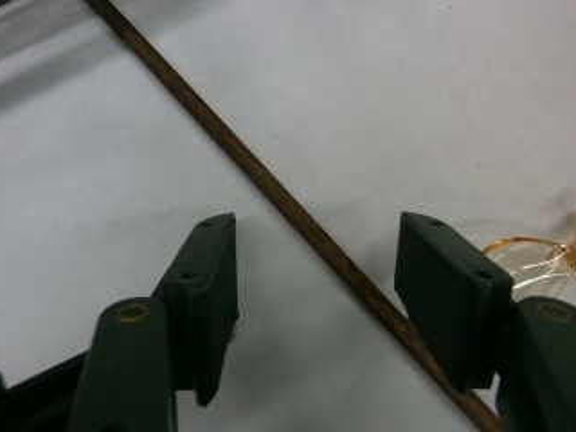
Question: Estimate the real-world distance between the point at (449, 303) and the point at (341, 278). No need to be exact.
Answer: 4 cm.

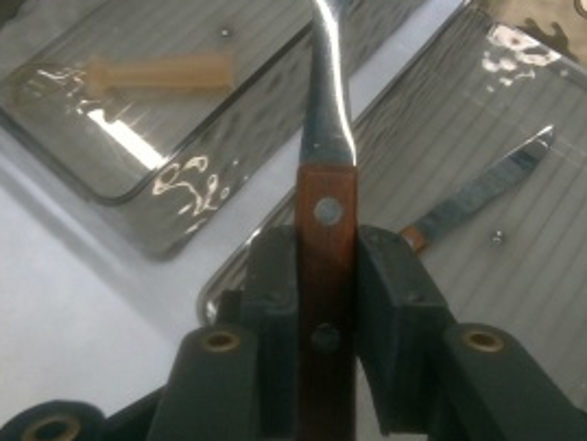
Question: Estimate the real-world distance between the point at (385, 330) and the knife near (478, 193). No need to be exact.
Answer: 20 cm.

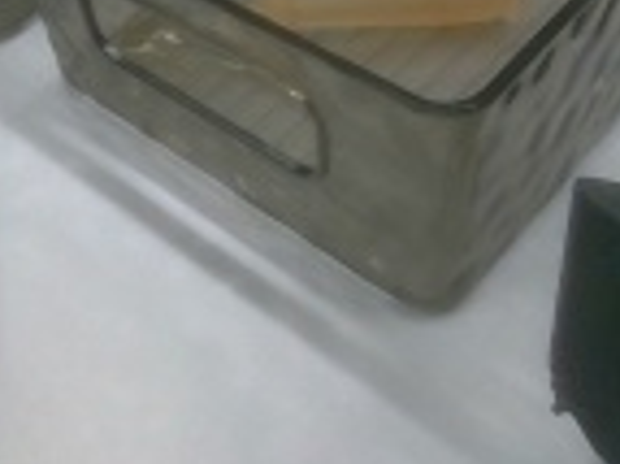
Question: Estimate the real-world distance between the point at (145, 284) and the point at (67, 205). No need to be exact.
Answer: 4 cm.

